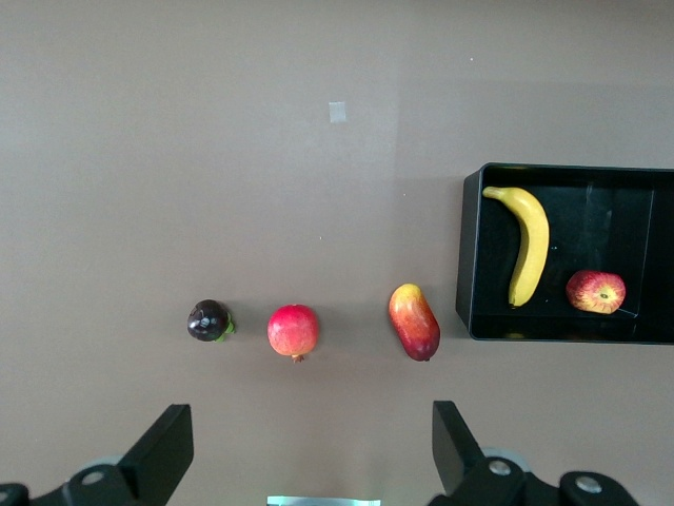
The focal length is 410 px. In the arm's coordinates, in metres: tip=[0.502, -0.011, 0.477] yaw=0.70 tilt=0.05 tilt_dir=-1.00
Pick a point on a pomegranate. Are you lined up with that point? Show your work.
Pomegranate: pixel (293, 324)
Where the gripper would land: (335, 255)
Error right in the picture ≈ -0.063 m
Error up in the picture ≈ -0.092 m
Picture right, in the arm's axes = (cos(yaw), sin(yaw)) = (cos(0.70), sin(0.70)) = (0.765, 0.644)
Picture up, in the arm's axes = (-sin(yaw), cos(yaw)) = (-0.644, 0.765)
Move = error right × picture right + error up × picture up = -0.063 × (0.765, 0.644) + (-0.092) × (-0.644, 0.765) = (0.011, -0.111) m
Target = tip + move = (0.502, -0.011) + (0.011, -0.111) = (0.513, -0.122) m
Distance to move = √(0.011² + (-0.111)²) = 0.112 m
Lined up (within 0.02 m)? 0.112 ≥ 0.02, so no
